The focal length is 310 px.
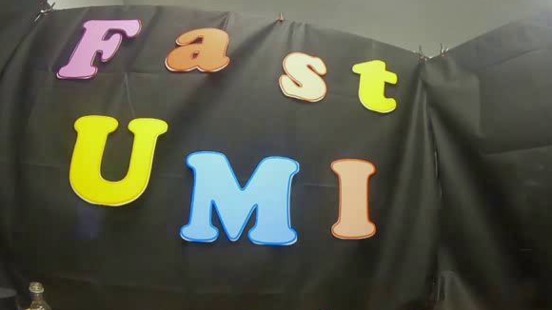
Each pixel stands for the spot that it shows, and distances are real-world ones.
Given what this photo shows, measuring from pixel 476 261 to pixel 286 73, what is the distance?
103.1cm

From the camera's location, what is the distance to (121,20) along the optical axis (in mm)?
1084

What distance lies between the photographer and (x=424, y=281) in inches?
35.92

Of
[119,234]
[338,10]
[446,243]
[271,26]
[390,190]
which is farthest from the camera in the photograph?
[338,10]

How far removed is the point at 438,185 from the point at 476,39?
0.746m

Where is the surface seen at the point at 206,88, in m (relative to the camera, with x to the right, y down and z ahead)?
(-0.256, -0.270, 1.059)

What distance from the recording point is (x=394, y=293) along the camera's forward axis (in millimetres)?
929

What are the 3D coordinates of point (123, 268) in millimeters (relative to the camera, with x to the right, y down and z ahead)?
(-495, 370, 805)

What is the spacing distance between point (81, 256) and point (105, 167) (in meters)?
0.326

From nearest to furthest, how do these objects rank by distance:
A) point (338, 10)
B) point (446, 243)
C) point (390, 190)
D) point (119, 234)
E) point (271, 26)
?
point (119, 234) < point (446, 243) < point (390, 190) < point (271, 26) < point (338, 10)

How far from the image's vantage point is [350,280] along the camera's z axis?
943 millimetres

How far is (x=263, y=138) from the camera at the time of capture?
3.429 ft

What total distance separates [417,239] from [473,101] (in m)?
0.636

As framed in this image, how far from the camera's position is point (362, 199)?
1044 mm

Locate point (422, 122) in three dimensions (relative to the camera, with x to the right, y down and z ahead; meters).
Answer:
(0.604, -0.171, 1.182)

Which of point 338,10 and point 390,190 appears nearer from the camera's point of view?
point 390,190

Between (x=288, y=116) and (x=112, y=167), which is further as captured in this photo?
(x=288, y=116)

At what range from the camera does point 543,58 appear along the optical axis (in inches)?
26.31

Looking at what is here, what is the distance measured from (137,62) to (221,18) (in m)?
0.420

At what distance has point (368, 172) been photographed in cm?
108.4

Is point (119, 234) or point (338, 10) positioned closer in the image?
point (119, 234)

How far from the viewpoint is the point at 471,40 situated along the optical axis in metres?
1.034

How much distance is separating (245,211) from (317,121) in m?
0.454
